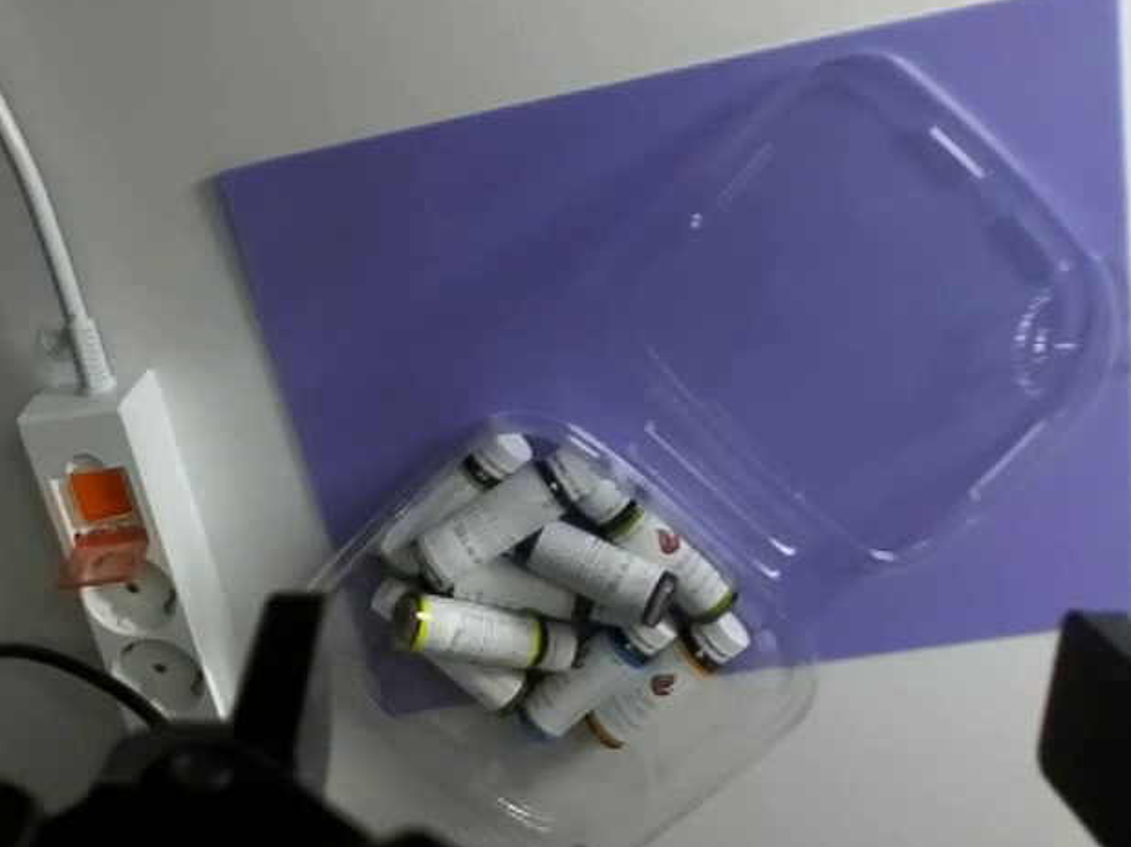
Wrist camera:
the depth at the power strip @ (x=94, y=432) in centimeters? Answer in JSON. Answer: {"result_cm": 53.2}
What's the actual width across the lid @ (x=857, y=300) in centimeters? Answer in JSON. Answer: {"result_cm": 17.5}
